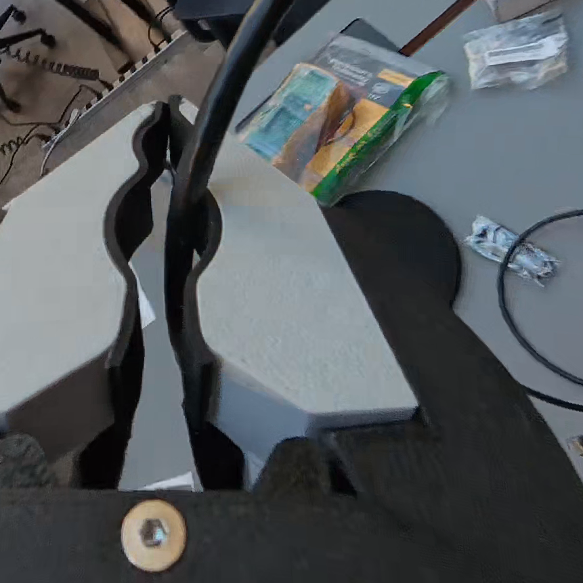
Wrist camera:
The surface at (145, 394) from the grey table at (576, 315), distance?
[1] 54.8 cm [2] 8.6 cm [3] 16.0 cm [4] 29.6 cm

1

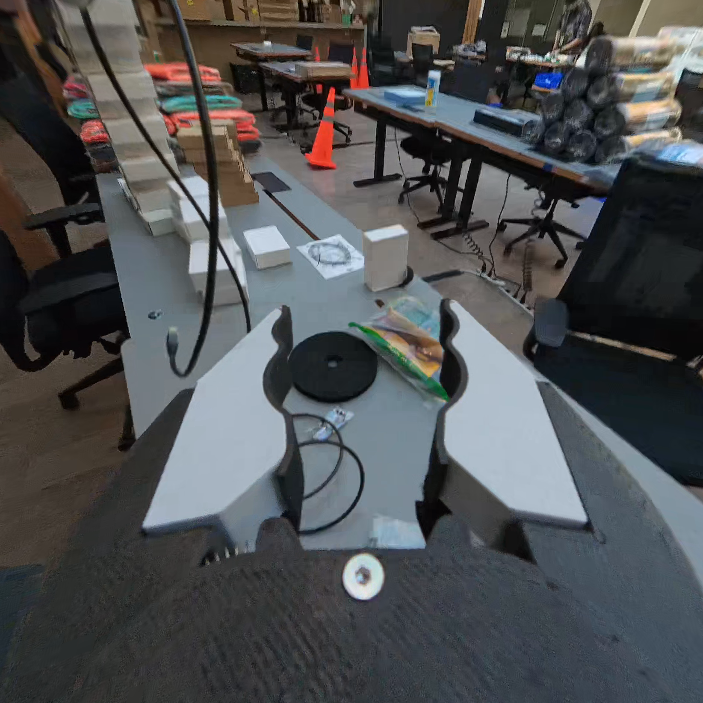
The small shiny wrapper at (336, 419) from the flat black disc at (333, 364), distance?
[1] 7.5 cm [2] 4.0 cm [3] 13.9 cm

3

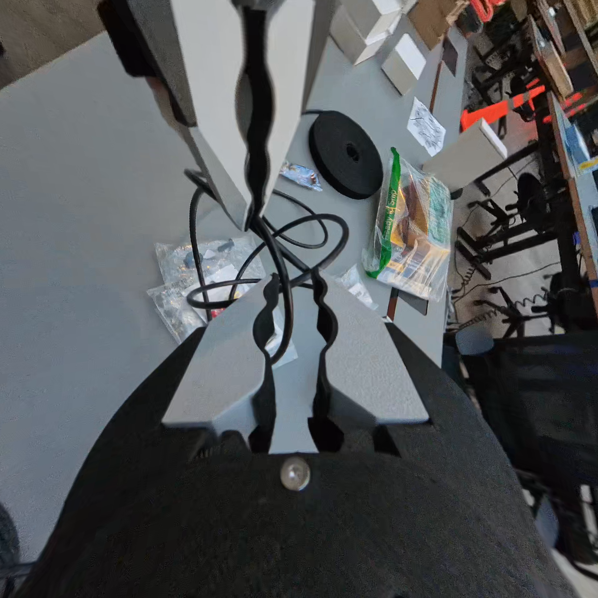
The black tape roll at (344, 155) from the surface at (61, 41), distance?
[1] 270.3 cm [2] 134.5 cm

2

